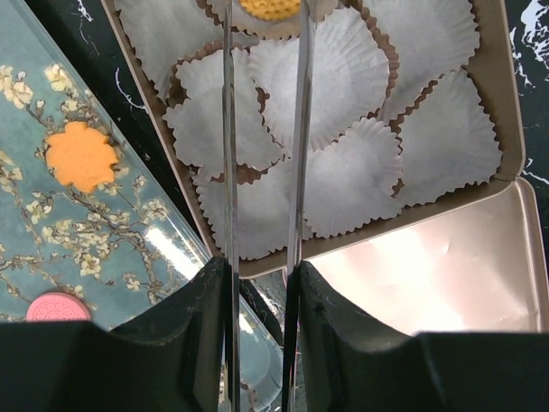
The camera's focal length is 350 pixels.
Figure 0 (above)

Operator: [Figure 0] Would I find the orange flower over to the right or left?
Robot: Left
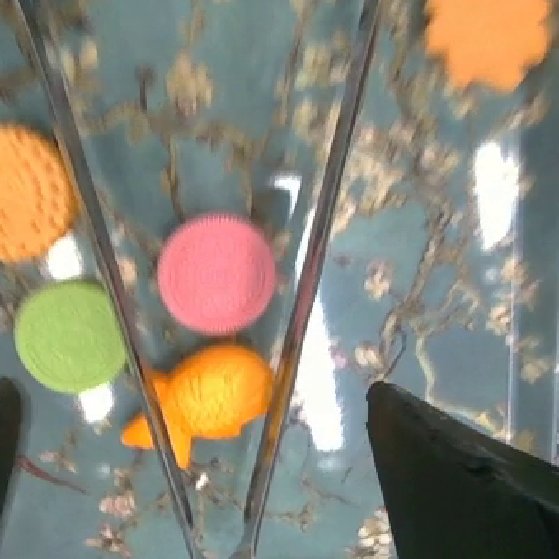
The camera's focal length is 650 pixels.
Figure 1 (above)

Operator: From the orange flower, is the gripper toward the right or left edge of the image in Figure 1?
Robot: Left
